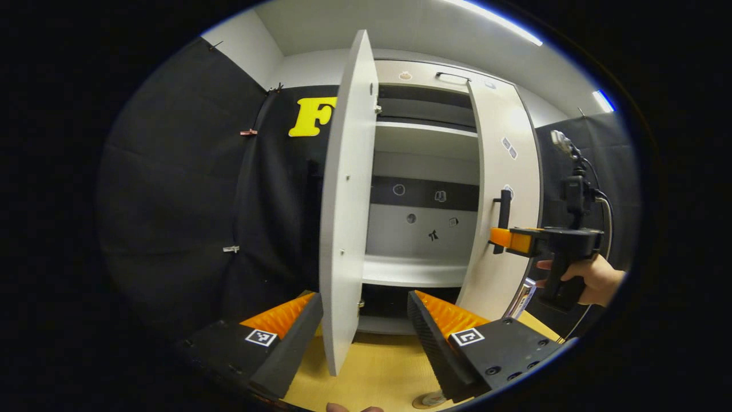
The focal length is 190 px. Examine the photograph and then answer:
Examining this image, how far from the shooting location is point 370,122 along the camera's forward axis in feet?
1.089

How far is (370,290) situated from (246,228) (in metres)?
0.723

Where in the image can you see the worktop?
(378, 372)

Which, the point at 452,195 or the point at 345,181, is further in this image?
the point at 452,195

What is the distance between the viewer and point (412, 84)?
0.402 metres

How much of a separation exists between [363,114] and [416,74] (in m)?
0.360

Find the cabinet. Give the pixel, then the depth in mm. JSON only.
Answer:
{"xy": [426, 171], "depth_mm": 668}

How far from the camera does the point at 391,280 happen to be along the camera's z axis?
0.430m

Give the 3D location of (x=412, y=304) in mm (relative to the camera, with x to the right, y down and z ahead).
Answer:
(39, 89, 127)

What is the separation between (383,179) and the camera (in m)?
0.685

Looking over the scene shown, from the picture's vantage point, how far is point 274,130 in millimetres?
872

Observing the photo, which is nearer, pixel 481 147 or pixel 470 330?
pixel 470 330

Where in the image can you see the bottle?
(523, 297)

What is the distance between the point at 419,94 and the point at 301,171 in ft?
2.301

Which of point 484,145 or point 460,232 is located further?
point 460,232

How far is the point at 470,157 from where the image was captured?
600 mm

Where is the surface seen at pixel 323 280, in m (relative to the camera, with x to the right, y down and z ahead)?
(-0.041, 0.082, 0.168)

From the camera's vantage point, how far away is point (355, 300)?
0.331 m

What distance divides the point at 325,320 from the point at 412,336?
1.883 feet

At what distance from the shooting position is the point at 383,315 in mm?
515
